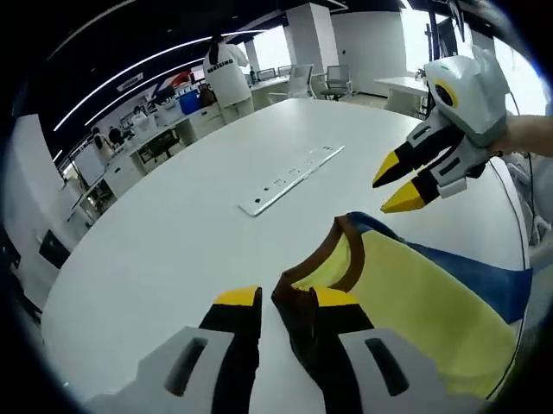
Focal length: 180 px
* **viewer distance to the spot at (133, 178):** 1435 mm
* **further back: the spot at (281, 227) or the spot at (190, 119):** the spot at (190, 119)
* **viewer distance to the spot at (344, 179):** 342 mm
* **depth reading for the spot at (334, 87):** 2796 mm
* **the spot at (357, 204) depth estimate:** 290 mm
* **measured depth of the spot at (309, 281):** 208 mm
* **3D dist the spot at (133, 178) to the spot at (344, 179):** 2090 mm
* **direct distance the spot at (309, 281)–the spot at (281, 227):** 105 mm
